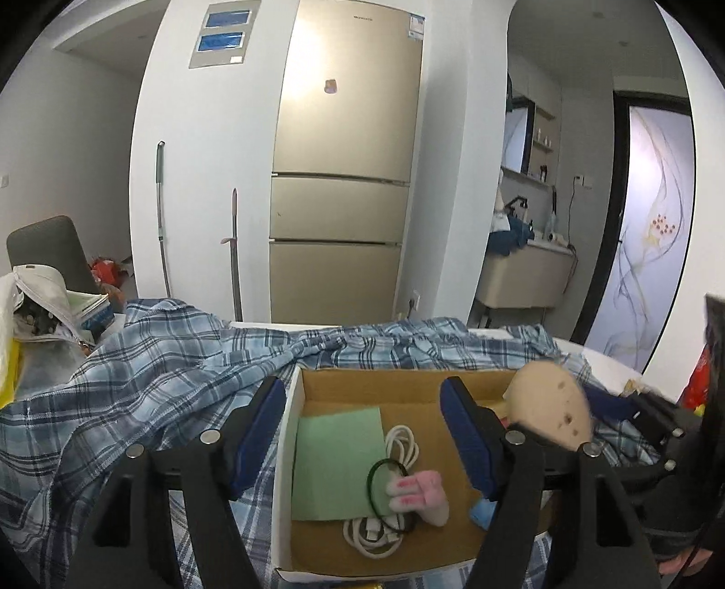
Please tell me the depth of the shirt at (157, 378) as seen from the camera.
Options: 6 inches | 9 inches
9 inches

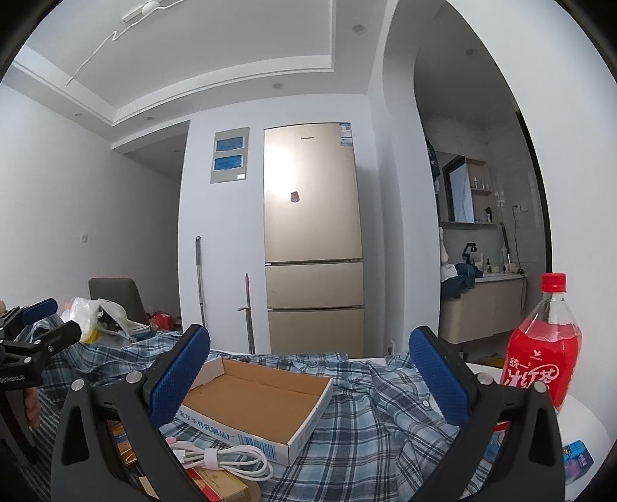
Please tell me the depth of the blue plaid shirt at (370, 421) as seen from the camera.
Options: 3 inches | 1 inch | 5 inches | 11 inches
11 inches

